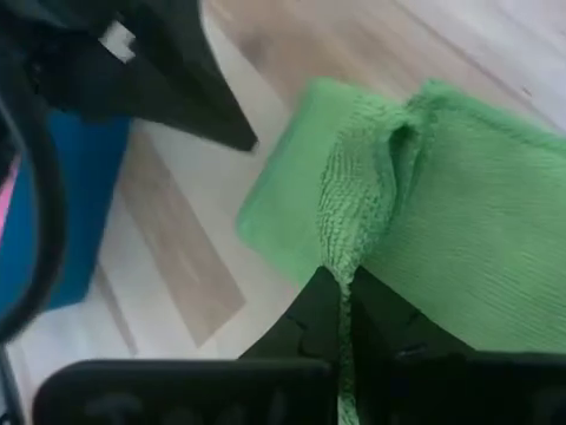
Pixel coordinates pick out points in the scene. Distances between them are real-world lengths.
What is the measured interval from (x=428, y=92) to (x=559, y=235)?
0.081 metres

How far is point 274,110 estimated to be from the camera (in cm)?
22.1

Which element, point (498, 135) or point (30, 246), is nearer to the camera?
point (498, 135)

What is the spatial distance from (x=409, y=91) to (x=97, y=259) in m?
0.242

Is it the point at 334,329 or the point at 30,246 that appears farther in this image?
the point at 30,246

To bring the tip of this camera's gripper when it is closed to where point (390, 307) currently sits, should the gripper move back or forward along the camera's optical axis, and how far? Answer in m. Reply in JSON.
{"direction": "back", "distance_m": 0.032}

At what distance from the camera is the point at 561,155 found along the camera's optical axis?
145 millimetres

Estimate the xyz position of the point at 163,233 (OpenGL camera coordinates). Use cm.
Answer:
(-7.8, -1.4, -25.4)

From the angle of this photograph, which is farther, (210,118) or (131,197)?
(131,197)

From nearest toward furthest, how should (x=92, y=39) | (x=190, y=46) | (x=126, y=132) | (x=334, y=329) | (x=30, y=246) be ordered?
(x=334, y=329) < (x=92, y=39) < (x=190, y=46) < (x=30, y=246) < (x=126, y=132)

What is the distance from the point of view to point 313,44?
8.41 inches

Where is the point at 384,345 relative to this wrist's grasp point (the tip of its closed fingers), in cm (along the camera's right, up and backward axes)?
(0.2, -0.3, 4.6)

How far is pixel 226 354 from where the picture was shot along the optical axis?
0.714ft

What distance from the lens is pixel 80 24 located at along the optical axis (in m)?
0.133

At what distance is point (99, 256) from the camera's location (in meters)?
0.286

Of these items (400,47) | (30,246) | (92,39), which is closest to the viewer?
(92,39)

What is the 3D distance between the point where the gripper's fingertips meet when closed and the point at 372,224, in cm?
2.7

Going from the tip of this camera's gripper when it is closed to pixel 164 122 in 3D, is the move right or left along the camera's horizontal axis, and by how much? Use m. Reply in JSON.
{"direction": "left", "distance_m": 0.066}

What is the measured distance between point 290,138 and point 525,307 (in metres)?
0.135

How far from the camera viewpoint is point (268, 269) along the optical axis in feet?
0.690

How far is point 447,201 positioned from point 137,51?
0.463 ft

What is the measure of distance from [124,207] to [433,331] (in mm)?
254

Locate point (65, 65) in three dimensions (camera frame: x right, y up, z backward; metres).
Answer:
(-0.076, 0.051, -0.136)

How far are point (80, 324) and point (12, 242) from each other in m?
0.082

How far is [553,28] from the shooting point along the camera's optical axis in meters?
0.154

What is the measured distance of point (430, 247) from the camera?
0.164 m

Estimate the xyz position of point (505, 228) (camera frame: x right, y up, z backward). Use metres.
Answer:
(0.090, -0.006, -0.152)
